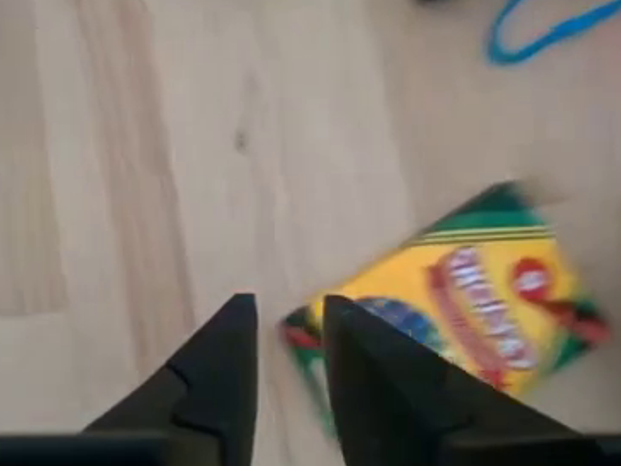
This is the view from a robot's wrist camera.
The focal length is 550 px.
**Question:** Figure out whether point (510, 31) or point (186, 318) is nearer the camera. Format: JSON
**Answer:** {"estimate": "point (186, 318)"}

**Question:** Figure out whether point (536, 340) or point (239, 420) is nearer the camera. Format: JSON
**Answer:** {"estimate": "point (239, 420)"}

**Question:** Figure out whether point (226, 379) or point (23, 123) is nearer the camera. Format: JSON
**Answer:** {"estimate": "point (226, 379)"}

